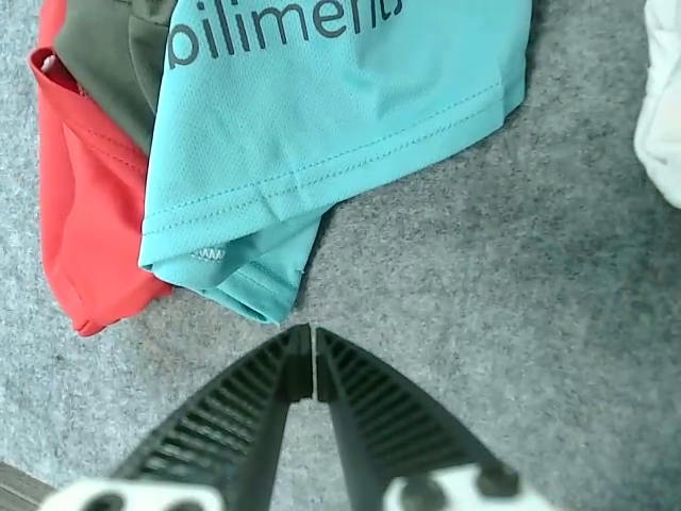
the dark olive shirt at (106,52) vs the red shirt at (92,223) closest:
the dark olive shirt
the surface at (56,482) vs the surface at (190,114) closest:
the surface at (190,114)
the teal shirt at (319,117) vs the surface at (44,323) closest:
the teal shirt at (319,117)
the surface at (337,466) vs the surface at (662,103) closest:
the surface at (662,103)
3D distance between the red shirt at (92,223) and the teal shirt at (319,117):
11.0 cm
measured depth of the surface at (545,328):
19.6 cm
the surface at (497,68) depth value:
17.5 cm
